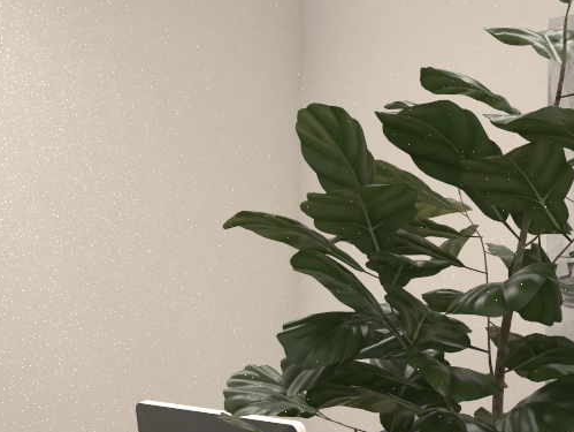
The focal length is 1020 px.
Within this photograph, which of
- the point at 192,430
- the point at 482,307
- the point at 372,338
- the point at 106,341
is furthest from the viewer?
the point at 106,341

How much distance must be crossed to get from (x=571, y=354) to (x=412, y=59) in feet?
9.63

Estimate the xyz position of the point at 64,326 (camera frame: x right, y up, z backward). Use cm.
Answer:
(-68, -34, -312)

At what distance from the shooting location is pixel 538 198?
730 mm

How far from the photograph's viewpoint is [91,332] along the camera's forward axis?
10.5 feet

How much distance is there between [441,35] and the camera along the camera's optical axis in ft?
11.5

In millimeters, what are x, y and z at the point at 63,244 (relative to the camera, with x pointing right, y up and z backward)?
(-682, -89, -3130)

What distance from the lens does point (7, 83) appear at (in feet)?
9.87

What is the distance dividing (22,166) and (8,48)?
13.5 inches

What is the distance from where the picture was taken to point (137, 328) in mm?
3327

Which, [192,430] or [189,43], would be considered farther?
[189,43]

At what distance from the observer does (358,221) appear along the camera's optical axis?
734 mm

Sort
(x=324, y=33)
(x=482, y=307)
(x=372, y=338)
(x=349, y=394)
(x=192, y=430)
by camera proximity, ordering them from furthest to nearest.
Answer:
(x=324, y=33) → (x=192, y=430) → (x=349, y=394) → (x=372, y=338) → (x=482, y=307)

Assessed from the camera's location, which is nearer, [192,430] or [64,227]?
[192,430]

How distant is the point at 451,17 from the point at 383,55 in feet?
0.99

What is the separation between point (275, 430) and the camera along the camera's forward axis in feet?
6.40

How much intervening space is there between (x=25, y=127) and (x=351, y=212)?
2.47 meters

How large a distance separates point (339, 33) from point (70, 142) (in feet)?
3.88

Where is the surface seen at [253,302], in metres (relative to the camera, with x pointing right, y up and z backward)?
(-0.12, -0.32, -3.72)

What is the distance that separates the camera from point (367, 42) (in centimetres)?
374

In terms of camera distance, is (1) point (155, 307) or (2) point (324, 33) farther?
(2) point (324, 33)

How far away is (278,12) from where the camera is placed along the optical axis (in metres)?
3.87

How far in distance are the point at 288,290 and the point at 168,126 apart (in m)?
0.82
